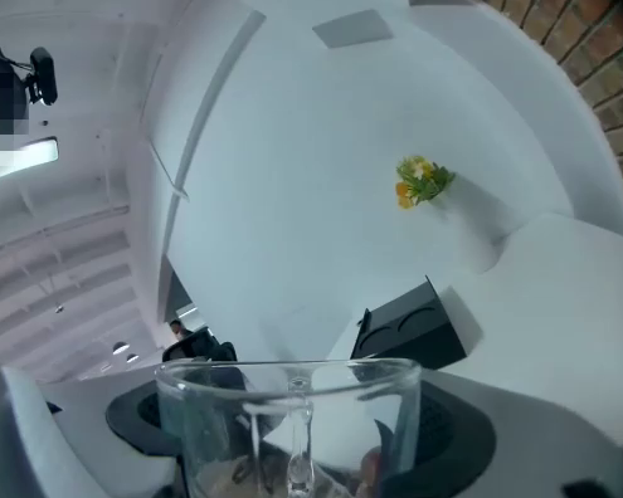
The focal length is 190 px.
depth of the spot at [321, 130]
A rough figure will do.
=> The spot at [321, 130] sits 0.66 m from the camera.
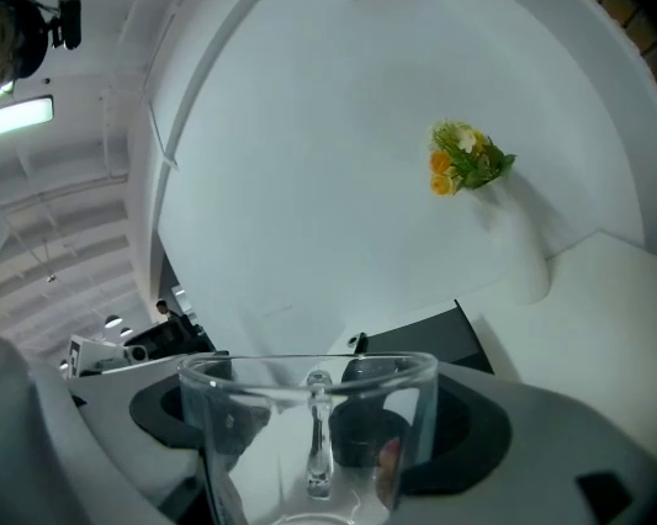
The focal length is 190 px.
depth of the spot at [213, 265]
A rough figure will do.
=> The spot at [213, 265] sits 1.00 m from the camera.
